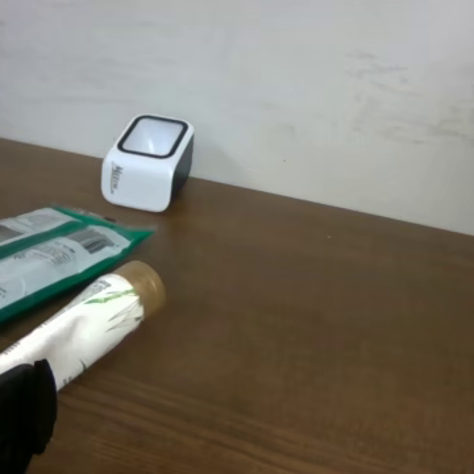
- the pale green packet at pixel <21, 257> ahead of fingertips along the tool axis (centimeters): 21.6
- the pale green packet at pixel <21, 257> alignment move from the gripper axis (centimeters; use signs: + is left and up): (18.2, -7.9)
